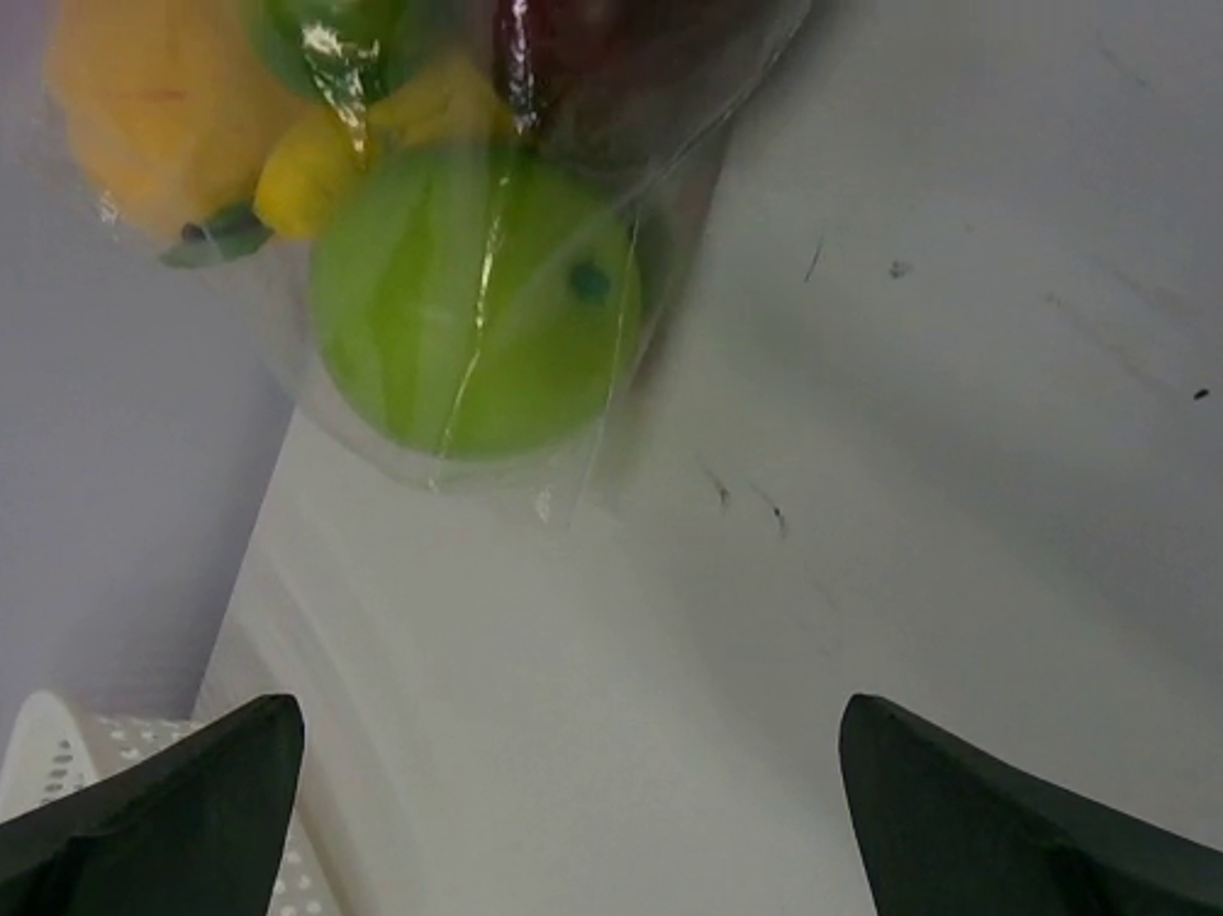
Question: For a two-finger grasp, how wide is the green apple near x=476, y=278?
A. 5.8cm B. 4.2cm C. 11.5cm D. 8.2cm
Answer: D

Question: How far away does the green apple near x=476, y=278 sit from the point where this was shot?
A. 40.2cm B. 11.3cm C. 6.0cm D. 21.3cm
Answer: D

